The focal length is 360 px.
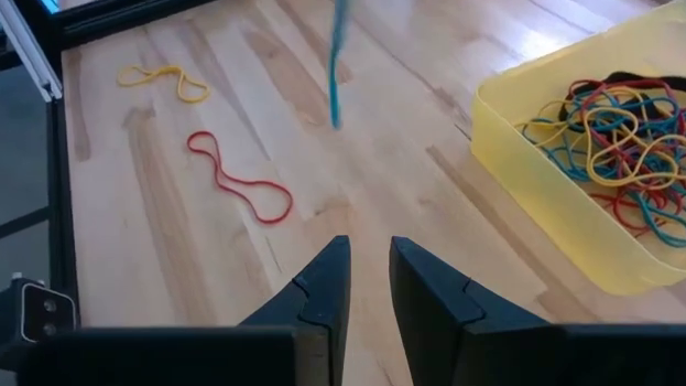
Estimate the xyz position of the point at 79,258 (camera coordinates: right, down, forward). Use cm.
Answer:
(-22.3, 5.6, 30.0)

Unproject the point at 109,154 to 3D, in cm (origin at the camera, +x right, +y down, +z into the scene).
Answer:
(-24.2, -3.9, 36.8)

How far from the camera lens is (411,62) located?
41.5 centimetres

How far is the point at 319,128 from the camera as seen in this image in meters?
0.37

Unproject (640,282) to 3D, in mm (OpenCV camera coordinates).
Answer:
(177, 53, 211)

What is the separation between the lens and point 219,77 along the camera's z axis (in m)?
0.43

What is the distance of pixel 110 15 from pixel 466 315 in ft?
2.06

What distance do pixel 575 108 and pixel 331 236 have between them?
0.25 meters

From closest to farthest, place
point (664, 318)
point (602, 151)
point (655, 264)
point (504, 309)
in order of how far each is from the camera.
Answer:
point (504, 309) → point (655, 264) → point (664, 318) → point (602, 151)

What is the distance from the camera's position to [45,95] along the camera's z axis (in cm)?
42.4

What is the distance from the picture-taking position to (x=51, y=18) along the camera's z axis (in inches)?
18.28

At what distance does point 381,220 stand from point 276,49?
0.28m

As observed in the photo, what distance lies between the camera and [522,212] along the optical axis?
0.29 m

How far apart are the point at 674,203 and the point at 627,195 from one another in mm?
31

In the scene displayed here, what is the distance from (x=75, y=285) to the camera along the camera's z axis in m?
0.29

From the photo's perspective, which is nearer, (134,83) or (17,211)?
(134,83)

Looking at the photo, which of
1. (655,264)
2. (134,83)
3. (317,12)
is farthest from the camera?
(317,12)

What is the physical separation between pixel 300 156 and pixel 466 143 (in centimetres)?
15.8

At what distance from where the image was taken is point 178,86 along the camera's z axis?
1.384 feet

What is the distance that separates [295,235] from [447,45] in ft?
0.97

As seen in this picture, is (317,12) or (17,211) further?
(17,211)

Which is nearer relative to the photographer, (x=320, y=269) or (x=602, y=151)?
(x=320, y=269)

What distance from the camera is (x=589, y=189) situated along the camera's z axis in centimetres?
29.4
